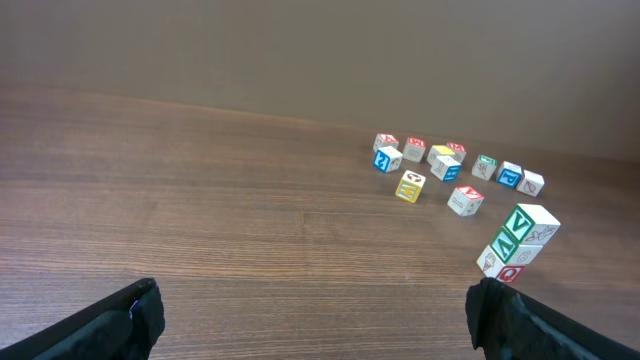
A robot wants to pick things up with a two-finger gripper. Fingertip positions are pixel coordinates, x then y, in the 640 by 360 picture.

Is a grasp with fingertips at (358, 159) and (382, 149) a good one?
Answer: No

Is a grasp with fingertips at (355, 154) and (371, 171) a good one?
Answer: No

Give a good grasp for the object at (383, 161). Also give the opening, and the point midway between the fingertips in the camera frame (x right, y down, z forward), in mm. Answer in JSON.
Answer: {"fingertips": [[365, 155], [406, 173]], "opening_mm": 73, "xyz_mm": [103, -27, 521]}

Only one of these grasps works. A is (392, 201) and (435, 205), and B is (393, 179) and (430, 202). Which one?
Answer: B

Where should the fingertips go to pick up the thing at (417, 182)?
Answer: [[392, 184], [425, 198]]

